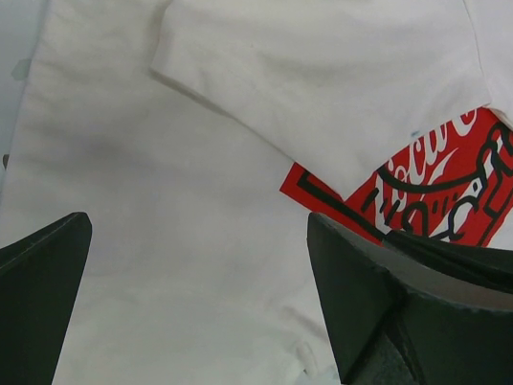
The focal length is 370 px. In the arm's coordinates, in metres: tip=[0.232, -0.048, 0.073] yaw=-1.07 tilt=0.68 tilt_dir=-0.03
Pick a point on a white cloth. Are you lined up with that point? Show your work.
White cloth: pixel (197, 294)
Spot straight below the gripper: (156, 172)
Error right in the picture ≈ 0.024 m
Error up in the picture ≈ -0.086 m
Picture right, in the arm's axes = (cos(yaw), sin(yaw)) = (cos(-1.07), sin(-1.07)) = (0.480, -0.877)
Picture up, in the arm's axes = (-sin(yaw), cos(yaw)) = (0.877, 0.480)
Move = error right × picture right + error up × picture up = 0.024 × (0.480, -0.877) + (-0.086) × (0.877, 0.480) = (-0.064, -0.062) m
Target = tip + move = (0.232, -0.048) + (-0.064, -0.062) = (0.168, -0.110) m
Distance to move = √((-0.064)² + (-0.062)²) = 0.089 m
Lined up (within 0.02 m)? 0.089 ≥ 0.02, so no
